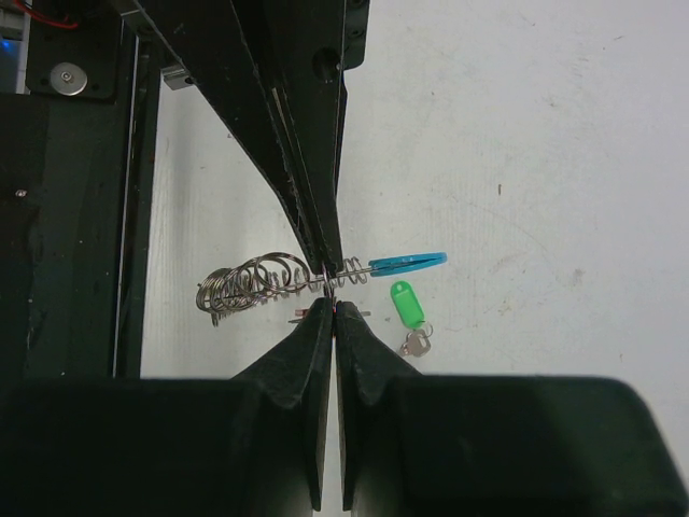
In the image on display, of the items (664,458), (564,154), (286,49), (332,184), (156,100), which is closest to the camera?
(664,458)

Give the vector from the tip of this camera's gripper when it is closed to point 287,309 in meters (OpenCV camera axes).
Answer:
(-0.047, 0.030, 0.243)

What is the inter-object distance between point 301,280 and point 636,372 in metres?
0.47

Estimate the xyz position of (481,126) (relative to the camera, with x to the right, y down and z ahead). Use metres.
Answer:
(0.150, -0.140, 0.453)

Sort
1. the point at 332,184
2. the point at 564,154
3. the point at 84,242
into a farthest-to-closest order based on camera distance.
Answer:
the point at 564,154 > the point at 84,242 > the point at 332,184

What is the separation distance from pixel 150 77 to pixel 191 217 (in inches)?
5.33

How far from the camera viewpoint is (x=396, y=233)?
0.42 meters

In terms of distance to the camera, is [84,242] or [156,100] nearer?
[84,242]

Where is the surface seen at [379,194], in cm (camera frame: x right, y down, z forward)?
(3.7, -6.2, 42.2)

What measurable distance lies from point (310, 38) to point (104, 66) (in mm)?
350

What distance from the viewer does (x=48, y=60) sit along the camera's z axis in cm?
36.1

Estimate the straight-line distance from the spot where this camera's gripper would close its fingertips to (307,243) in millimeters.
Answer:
26

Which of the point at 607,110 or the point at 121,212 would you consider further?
the point at 607,110

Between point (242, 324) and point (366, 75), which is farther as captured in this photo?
point (366, 75)

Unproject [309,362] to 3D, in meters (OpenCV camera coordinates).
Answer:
(-0.007, 0.022, 0.089)

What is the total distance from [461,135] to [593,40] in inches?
8.65

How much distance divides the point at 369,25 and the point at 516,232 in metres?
0.27

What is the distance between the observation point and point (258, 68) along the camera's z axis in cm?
11.2

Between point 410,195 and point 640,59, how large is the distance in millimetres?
351

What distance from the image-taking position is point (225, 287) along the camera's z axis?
18.9cm

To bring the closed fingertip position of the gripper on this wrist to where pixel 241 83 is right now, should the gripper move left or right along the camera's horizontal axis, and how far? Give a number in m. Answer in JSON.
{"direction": "left", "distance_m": 0.024}

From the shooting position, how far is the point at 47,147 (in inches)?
14.18

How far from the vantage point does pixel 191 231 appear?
0.38m

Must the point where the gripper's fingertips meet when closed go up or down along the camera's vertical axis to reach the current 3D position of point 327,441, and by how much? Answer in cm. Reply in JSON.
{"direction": "down", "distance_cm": 15.1}

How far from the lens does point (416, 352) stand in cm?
41.4

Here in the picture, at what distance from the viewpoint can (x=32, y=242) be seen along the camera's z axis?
35.2cm

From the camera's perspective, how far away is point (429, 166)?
0.44 metres
